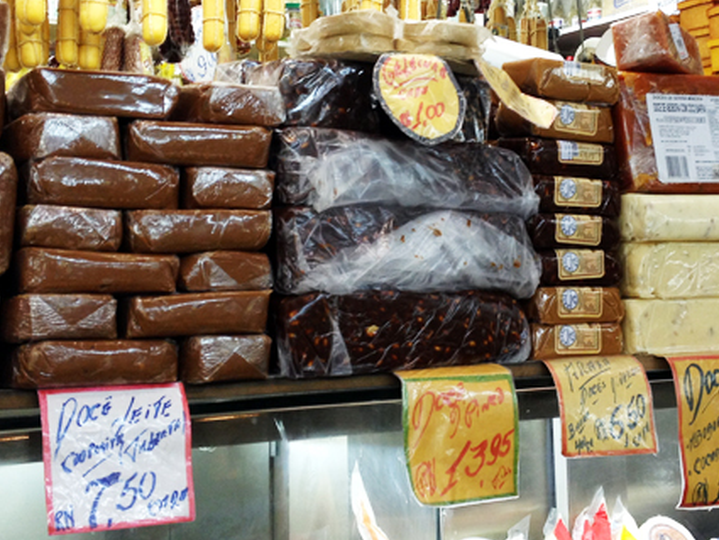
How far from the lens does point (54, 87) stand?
1.44 meters

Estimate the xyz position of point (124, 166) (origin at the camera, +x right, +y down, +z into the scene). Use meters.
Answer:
(-0.33, -0.15, 1.46)

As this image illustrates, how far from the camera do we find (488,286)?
5.64 ft

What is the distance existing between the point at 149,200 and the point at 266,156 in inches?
8.0

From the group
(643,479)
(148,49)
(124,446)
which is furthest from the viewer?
(148,49)

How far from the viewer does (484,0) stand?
384cm

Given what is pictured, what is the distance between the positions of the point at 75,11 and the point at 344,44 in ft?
4.49

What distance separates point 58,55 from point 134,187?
1484 mm

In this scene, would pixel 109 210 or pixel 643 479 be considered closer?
pixel 109 210

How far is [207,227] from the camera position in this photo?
59.0 inches

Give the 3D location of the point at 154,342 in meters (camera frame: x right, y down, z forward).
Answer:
(-0.29, 0.10, 1.46)

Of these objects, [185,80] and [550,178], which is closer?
[550,178]

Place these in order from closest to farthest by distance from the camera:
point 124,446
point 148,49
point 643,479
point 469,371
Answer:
point 124,446
point 469,371
point 643,479
point 148,49

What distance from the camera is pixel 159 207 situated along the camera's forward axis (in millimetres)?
1487

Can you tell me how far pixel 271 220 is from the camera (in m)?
1.58

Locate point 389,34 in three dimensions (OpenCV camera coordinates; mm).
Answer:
(51, -394, 1694)

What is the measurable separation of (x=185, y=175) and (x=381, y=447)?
0.55 metres

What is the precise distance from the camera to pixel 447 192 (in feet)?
5.54

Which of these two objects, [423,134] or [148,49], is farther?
[148,49]

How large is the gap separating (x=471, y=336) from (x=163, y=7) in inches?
57.5

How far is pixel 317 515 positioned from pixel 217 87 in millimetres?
730

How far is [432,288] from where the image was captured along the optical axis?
1.68 m

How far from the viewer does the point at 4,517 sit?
1.60 meters
